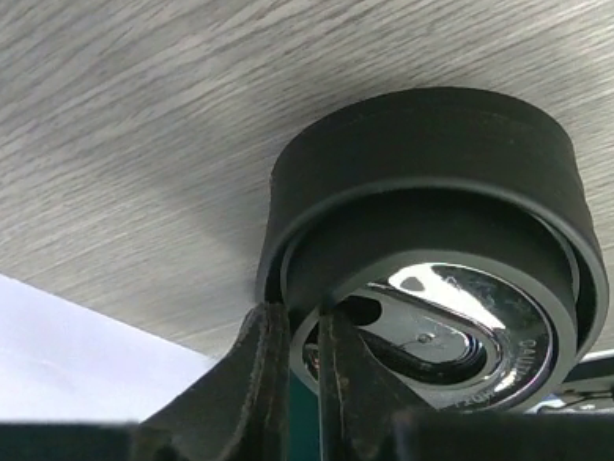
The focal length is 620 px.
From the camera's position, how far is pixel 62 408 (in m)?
0.334

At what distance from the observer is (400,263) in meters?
0.126

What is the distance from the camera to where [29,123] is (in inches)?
6.33

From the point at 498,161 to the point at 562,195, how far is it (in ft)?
0.056

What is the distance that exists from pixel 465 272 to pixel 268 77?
64mm

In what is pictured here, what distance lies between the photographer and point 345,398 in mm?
86

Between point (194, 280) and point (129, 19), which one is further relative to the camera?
point (194, 280)

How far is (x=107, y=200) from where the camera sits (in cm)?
19.3

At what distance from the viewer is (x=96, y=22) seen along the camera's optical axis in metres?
0.132

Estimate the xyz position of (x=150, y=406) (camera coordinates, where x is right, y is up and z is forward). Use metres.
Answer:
(-0.097, -0.110, 0.384)

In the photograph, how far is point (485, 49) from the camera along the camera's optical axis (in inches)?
5.46

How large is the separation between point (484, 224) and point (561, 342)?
0.135 feet

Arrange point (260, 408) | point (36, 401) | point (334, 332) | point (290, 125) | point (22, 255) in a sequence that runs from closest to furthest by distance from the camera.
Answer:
1. point (260, 408)
2. point (334, 332)
3. point (290, 125)
4. point (22, 255)
5. point (36, 401)

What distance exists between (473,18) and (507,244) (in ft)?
0.159

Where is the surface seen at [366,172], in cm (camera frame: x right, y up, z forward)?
(1.2, 1.2, 12.8)

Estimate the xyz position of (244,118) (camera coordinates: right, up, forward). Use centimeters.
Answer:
(-1.6, 2.9, 15.9)

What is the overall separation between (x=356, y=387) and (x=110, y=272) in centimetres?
16.9

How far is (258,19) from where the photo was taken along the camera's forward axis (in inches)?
5.19

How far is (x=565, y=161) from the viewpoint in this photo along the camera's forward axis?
146 millimetres

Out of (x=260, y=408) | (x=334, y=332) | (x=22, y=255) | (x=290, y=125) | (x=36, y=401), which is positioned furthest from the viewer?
(x=36, y=401)

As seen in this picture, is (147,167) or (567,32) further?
(147,167)

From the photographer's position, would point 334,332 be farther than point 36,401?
No

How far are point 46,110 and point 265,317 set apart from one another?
80 millimetres
